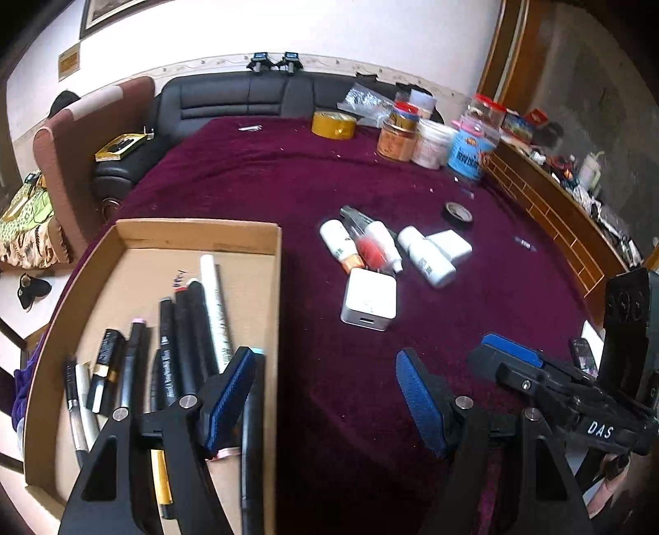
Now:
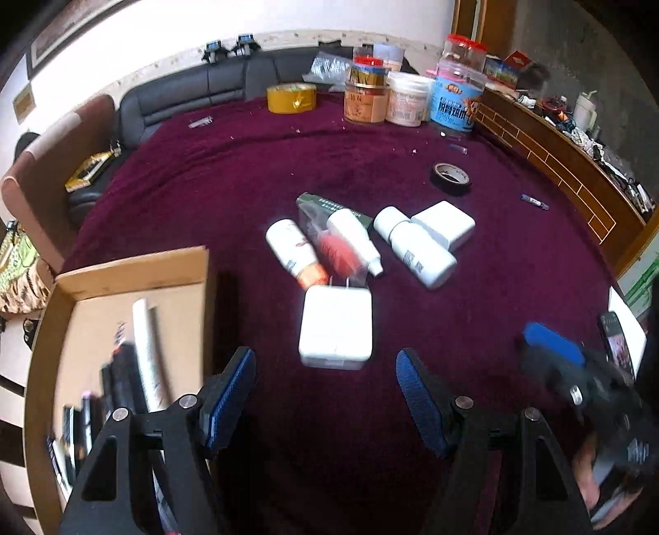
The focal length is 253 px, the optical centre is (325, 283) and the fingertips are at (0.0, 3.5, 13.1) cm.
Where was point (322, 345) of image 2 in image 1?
[363, 305]
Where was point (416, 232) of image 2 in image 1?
[428, 246]
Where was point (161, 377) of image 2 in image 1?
[224, 318]
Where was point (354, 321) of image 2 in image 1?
[384, 295]
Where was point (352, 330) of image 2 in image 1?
[382, 301]
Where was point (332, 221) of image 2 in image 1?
[369, 228]
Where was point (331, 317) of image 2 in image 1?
[368, 290]
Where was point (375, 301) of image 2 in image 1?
[398, 287]
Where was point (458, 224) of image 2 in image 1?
[460, 247]
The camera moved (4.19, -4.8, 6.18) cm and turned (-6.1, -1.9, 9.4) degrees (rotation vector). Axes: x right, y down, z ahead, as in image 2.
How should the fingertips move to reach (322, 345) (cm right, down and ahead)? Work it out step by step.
Match in image 1: (363, 305)
Lens distortion: small
With the camera's turn undone = (363, 305) rotated by (6.1, 1.9, -9.4) degrees = (372, 271)
Disparity in y = 271 - 345 = -74 px
Pixels from centre = 271 - 283 = -12 px
Depth = (focal length * move down - pixels from centre * move ahead) / disparity = (253 * (-4.8) - (-12) * 6.18) / (-74) = (-1214.4 - (-74.16)) / (-74) = -1140.24 / (-74) = 15.4 cm
Right of the camera = (x - centre x) * depth / focal length = (322 - 325) * 15.4 / 253 = -0.2 cm
Down from the camera = (y - centre y) * depth / focal length = (345 - 283) * 15.4 / 253 = 3.8 cm
From the fingertips = (right, down, depth) - fingertips = (-0.2, 3.8, 15.4) - (0.0, 3.5, 13.1) = (-0.2, 0.3, 2.3) cm
Between the fingers? no
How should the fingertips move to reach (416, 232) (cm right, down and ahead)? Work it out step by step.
Match in image 1: (428, 246)
Lens distortion: small
With the camera's turn undone = (428, 246) rotated by (6.1, 1.9, -9.4) degrees = (431, 199)
Disparity in y = 199 - 232 = -33 px
Pixels from centre = 199 - 283 = -84 px
Depth = (focal length * move down - pixels from centre * move ahead) / disparity = (253 * (-4.8) - (-84) * 6.18) / (-33) = (-1214.4 - (-519.12)) / (-33) = -695.28 / (-33) = 21.1 cm
Right of the camera ~ 8.0 cm
Down from the camera ~ -4.5 cm
From the fingertips = (right, down, depth) - fingertips = (8.0, -4.5, 21.1) - (0.0, 3.5, 13.1) = (8.0, -8.0, 8.0) cm
Between the fingers? no
